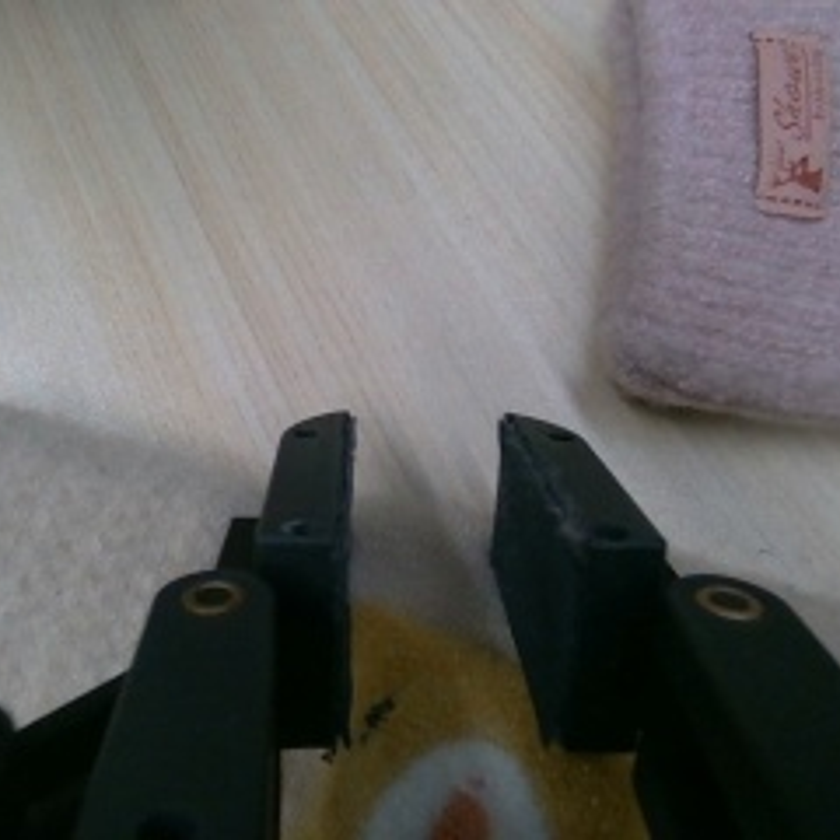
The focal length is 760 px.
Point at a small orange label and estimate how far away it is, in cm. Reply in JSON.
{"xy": [789, 54], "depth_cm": 11.6}
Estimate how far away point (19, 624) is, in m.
0.113
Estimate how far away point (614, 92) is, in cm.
13.3
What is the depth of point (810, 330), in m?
0.105
